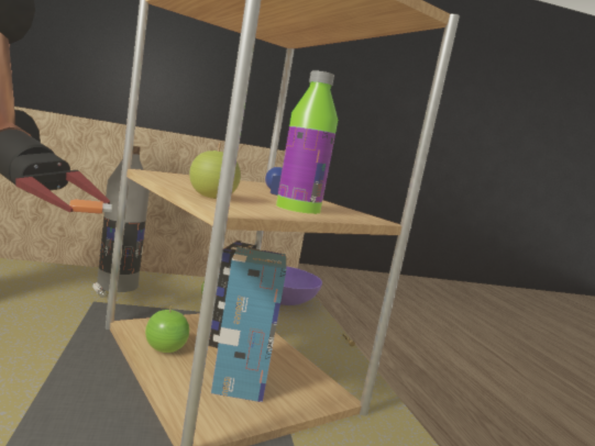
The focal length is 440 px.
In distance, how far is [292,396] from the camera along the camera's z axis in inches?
25.10

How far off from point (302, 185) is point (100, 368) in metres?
0.404

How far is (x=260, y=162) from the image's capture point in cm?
123.8

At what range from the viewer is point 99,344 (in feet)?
2.266

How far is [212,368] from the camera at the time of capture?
0.666 meters

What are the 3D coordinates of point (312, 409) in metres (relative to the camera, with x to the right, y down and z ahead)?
(0.020, 0.261, 0.616)

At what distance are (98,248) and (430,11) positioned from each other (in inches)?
39.51

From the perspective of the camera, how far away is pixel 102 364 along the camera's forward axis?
2.094ft

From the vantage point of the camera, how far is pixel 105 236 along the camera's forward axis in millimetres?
894

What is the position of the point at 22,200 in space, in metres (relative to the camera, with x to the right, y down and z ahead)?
(-0.719, -0.059, 1.090)

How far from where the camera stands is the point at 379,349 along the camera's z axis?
63.1cm

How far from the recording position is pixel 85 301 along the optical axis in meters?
0.835

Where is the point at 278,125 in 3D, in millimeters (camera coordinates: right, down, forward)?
(-38, -190, 850)

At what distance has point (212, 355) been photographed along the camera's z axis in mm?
705

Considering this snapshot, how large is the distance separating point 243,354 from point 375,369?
192mm

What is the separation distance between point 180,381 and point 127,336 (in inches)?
6.08
